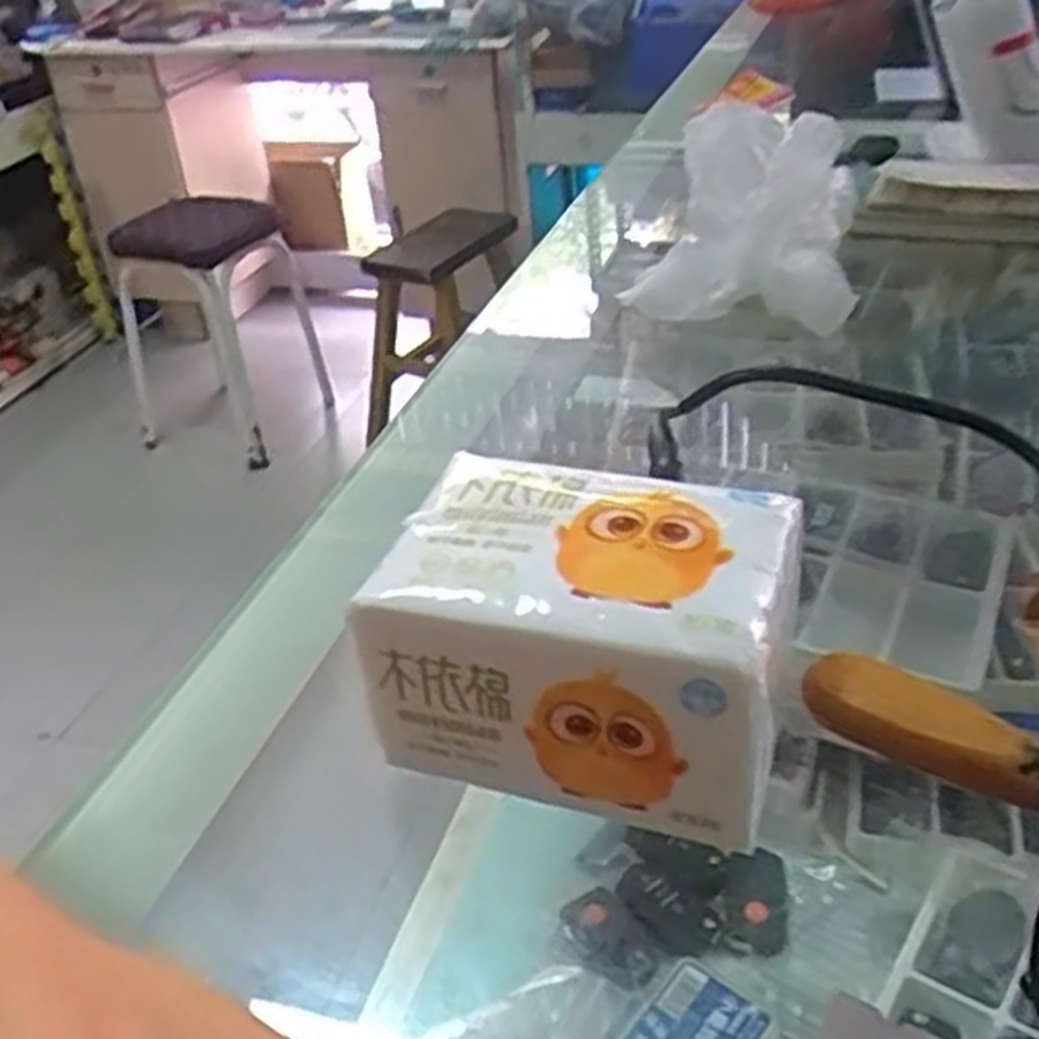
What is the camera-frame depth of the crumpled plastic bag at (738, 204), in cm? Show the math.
Opposite edges: (618, 297), (858, 297)
Physical size parallel to the image plane ≈ 13.9 cm
Size in the image = 858 - 618 = 240 px
Focal length ≈ 1070 px
Distance = focal length × physical size / size in the image = 1070 × 13.9 / 240 = 62.0 cm
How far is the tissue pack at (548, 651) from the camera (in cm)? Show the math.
Opposite edges: (349, 607), (782, 677)
Physical size parallel to the image plane ≈ 13.3 cm
Size in the image = √((782 - 349)² + (677 - 607)²) = 439 px
Distance = focal length × physical size / size in the image = 1070 × 13.3 / 439 = 32.4 cm
